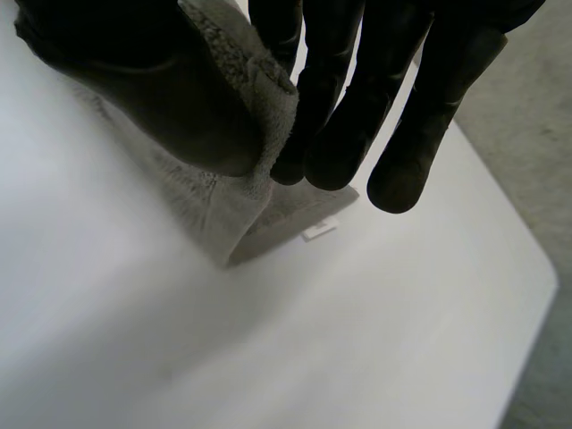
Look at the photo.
I'd like the distance from the camera to point column 502, row 236. Answer in centimetres. A rough figure will do. Use a full sentence. -> The distance between the lens and point column 502, row 236 is 58 cm.
I'd like the distance from the camera to point column 549, row 279. Answer in centimetres. A rough figure will do. Use a full sentence. -> The distance between the lens and point column 549, row 279 is 60 cm.
I'd like the distance from the camera to point column 485, row 88. Answer in centimetres. A rough figure will do. Use a full sentence. -> The distance between the lens and point column 485, row 88 is 61 cm.
I'd like the distance from the camera to point column 514, row 252. Answer in centimetres. A rough figure will do. Use a full sentence. -> The distance between the lens and point column 514, row 252 is 57 cm.
I'd like the distance from the camera to point column 460, row 120. Answer in centimetres. A rough figure will do. Use a full sentence. -> The distance between the lens and point column 460, row 120 is 66 cm.
I'd like the distance from the camera to point column 512, row 272. Answer in centimetres. A rough figure will do. Use a full sentence. -> The distance between the lens and point column 512, row 272 is 54 cm.
Could you estimate how far point column 475, row 335 is from the camera? Answer in centimetres. A rough figure will do. Use a full sentence. -> The z-distance from the camera to point column 475, row 335 is 43 cm.
